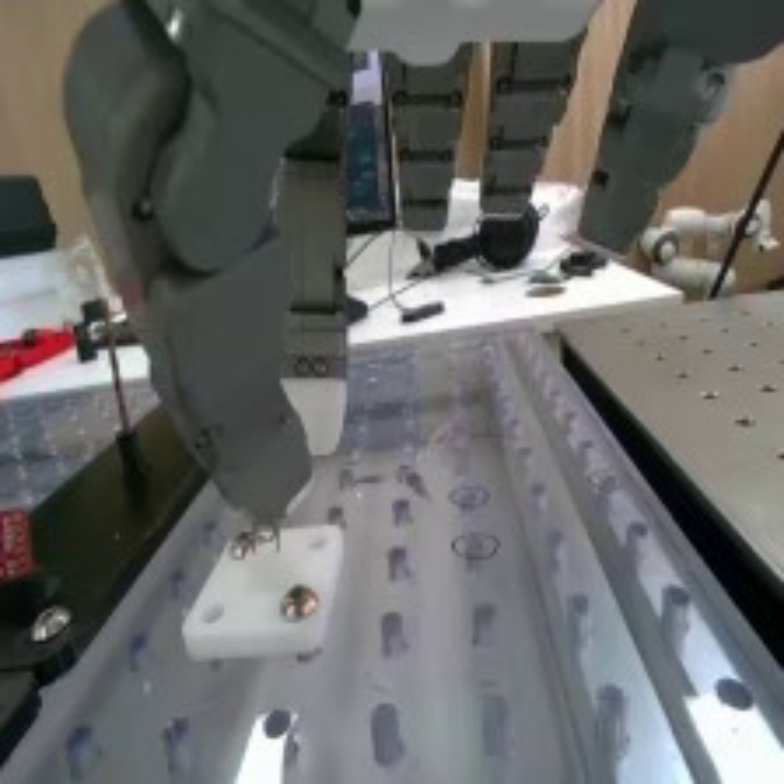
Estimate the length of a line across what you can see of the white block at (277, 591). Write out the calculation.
Actual size ≈ 4.0 cm
Edge pixels: (199, 596), (335, 589)
Apparent size = √((335 − 199)² + (596 − 589)²) = 136 px
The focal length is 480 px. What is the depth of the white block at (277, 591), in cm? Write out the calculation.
Distance = focal length × actual size / apparent size = 480 × 4.0 / 136 = 14.1 cm
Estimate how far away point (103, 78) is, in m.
0.07
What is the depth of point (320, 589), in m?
0.14
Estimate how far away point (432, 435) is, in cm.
22.6
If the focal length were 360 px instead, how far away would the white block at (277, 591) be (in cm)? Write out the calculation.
Distance = focal length × actual size / apparent size = 360 × 4.0 / 136 = 10.6 cm
